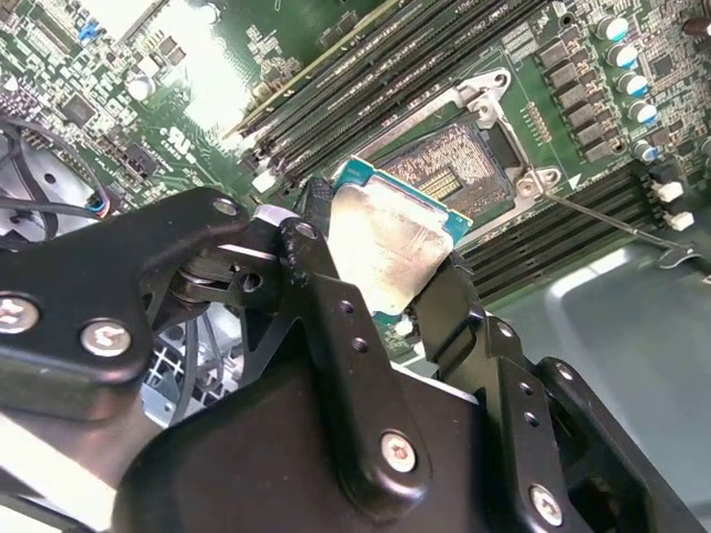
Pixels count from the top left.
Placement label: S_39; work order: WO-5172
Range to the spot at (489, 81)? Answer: 19.0cm
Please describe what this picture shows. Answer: A black robotic gripper holds a silver-topped processor near an open socket on a green circuit board.
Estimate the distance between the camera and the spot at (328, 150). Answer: 20.7cm
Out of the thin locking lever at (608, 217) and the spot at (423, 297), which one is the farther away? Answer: the thin locking lever at (608, 217)
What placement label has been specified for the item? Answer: The specified placement label is S_39.
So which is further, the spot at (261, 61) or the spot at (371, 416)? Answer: the spot at (261, 61)
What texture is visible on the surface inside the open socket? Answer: A dense, speckled metallic texture
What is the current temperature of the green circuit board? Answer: The temperature of the circuit board cannot be determined from the photo.
